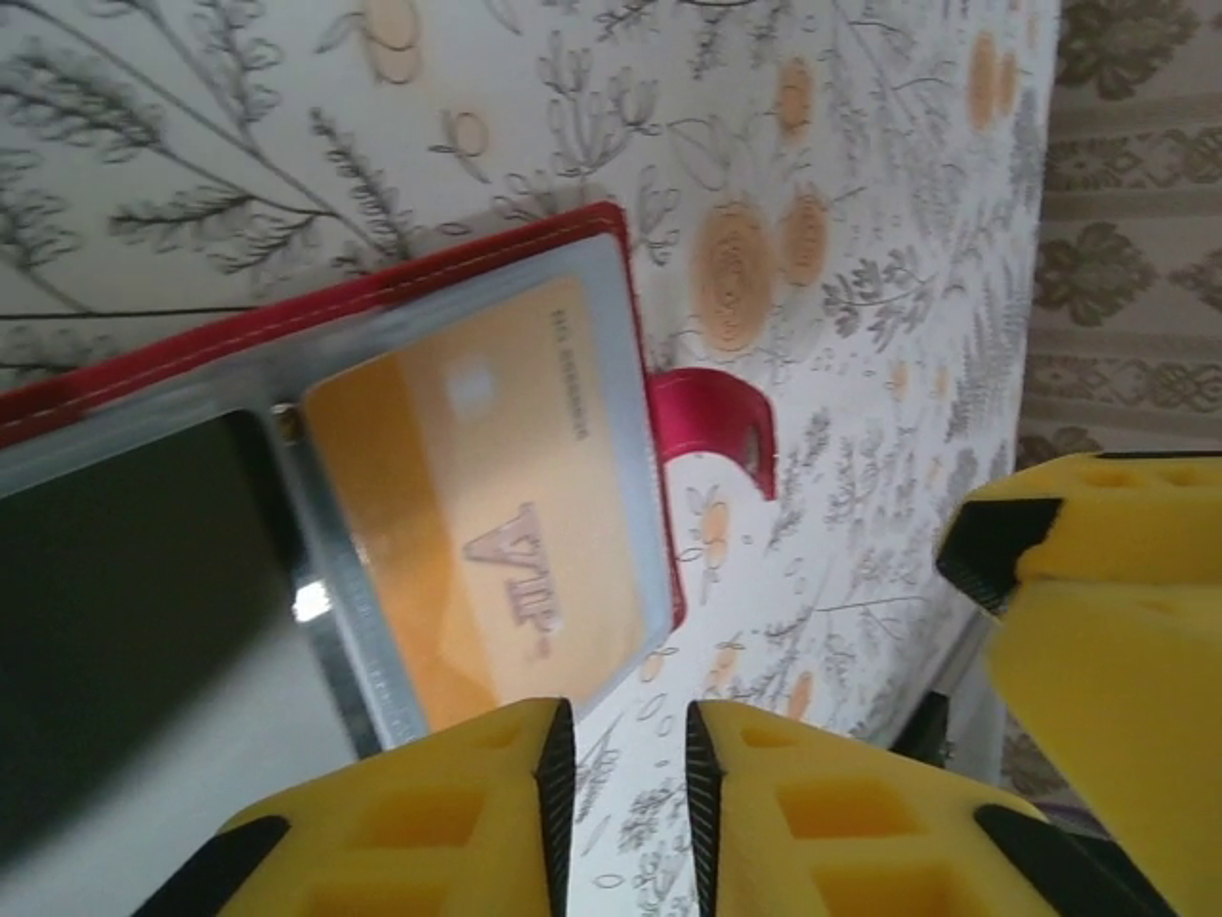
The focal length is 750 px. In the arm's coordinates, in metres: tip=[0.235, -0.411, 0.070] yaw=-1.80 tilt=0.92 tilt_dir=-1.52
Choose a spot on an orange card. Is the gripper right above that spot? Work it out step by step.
Orange card: pixel (487, 518)
Spot straight below the gripper: (422, 638)
Gap right in the image ≈ 0.014 m
Gap up in the image ≈ 0.017 m
Image right, in the arm's axes = (cos(yaw), sin(yaw)) = (cos(-1.80), sin(-1.80)) = (-0.227, -0.974)
Image up, in the arm's axes = (-sin(yaw), cos(yaw)) = (0.974, -0.227)
Move = gap right × image right + gap up × image up = 0.014 × (-0.227, -0.974) + 0.017 × (0.974, -0.227) = (0.013, -0.017) m
Target = tip + move = (0.235, -0.411) + (0.013, -0.017) = (0.248, -0.428) m
Length of the move = √(0.013² + (-0.017)²) = 0.021 m
Lined up (within 0.02 m)? 0.021 ≥ 0.02, so no
